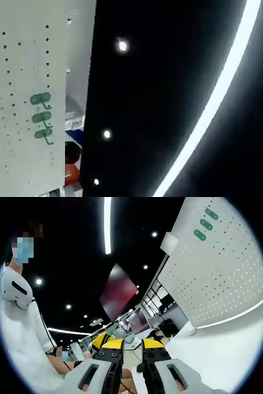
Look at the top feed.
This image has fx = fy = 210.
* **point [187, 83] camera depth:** 2.44m
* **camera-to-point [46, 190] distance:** 0.59m
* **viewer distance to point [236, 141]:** 2.03m
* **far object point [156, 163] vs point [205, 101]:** Point [156, 163]
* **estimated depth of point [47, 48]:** 0.37m
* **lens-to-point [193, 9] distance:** 2.15m
